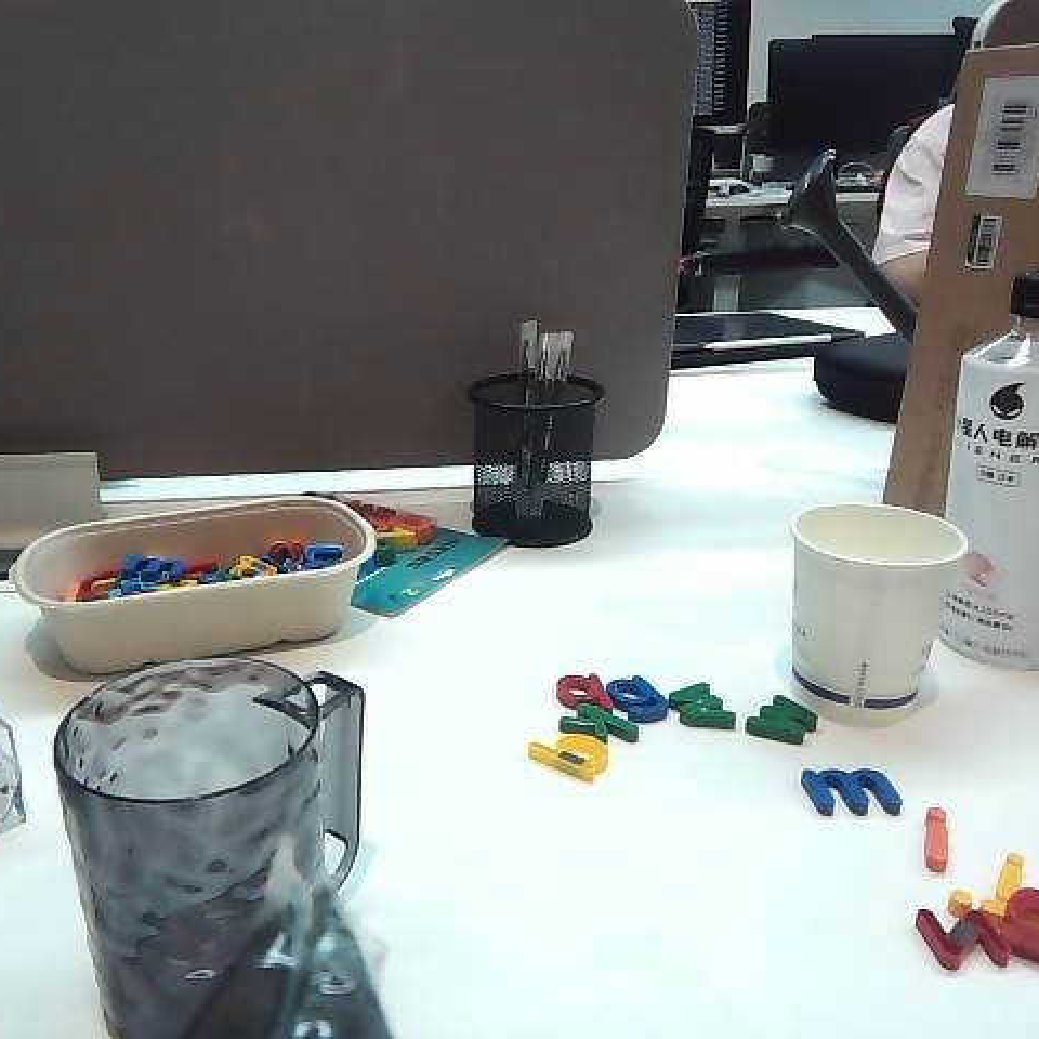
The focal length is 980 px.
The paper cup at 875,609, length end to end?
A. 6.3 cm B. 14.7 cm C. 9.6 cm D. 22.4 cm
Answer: C. 9.6 cm
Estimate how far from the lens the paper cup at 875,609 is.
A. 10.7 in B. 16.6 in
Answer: B. 16.6 in
